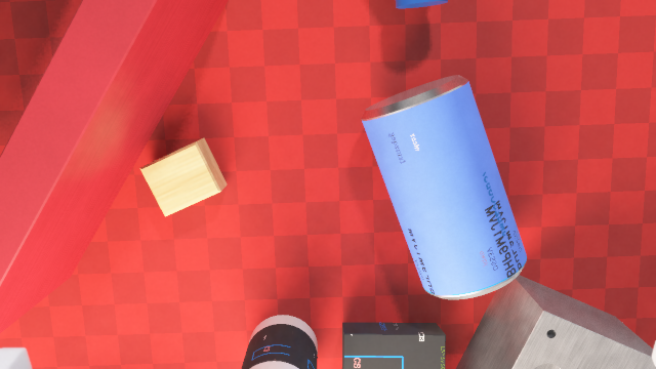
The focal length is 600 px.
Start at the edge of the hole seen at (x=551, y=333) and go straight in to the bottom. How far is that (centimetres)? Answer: 0.6
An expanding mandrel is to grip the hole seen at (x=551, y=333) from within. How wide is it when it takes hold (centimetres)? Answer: 0.5
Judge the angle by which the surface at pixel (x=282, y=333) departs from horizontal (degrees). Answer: 90
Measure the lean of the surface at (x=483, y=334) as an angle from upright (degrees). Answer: 0
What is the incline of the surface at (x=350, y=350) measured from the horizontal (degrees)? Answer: 12
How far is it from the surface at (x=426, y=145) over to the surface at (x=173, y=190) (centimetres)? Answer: 15.9
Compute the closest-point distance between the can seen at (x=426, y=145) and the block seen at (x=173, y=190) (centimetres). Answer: 9.8
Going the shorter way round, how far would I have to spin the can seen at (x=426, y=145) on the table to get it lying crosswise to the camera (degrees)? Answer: 69
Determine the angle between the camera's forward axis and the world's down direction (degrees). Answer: 11
